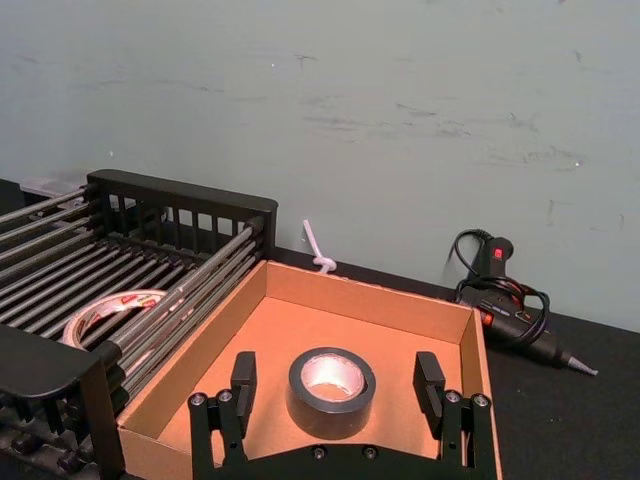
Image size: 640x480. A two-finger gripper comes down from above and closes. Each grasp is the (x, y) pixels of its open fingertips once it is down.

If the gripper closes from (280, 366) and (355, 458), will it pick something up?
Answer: Yes

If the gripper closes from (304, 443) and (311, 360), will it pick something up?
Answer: Yes

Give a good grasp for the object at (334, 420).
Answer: [[273, 390], [387, 407]]

